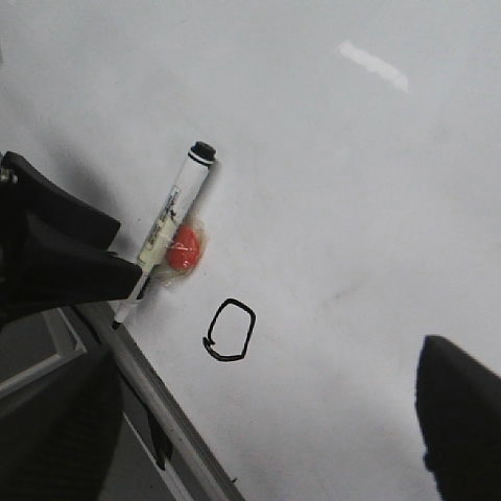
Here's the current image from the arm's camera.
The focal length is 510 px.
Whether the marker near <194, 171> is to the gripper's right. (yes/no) No.
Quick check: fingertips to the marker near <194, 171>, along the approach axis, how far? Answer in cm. 19.4 cm.
